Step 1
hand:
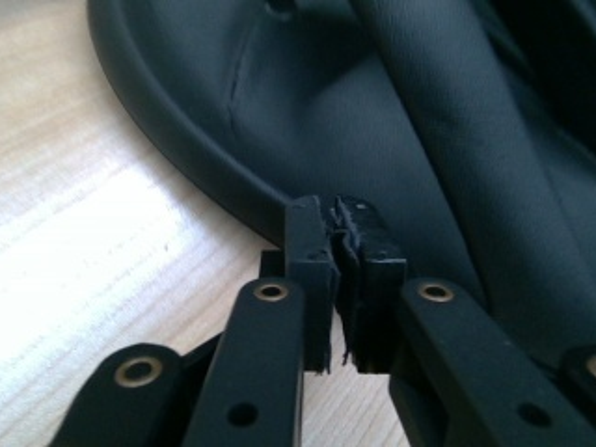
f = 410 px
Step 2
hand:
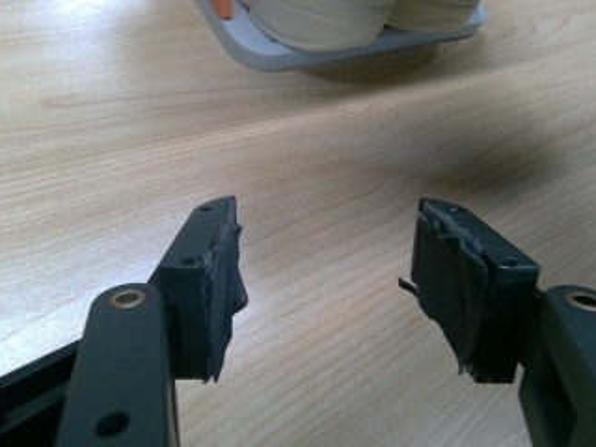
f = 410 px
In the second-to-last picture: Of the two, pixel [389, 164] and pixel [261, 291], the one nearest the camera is pixel [261, 291].
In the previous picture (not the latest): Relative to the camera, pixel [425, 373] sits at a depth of 6.4 cm.
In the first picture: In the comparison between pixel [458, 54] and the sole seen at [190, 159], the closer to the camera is pixel [458, 54].
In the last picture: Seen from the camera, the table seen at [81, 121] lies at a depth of 18.4 cm.
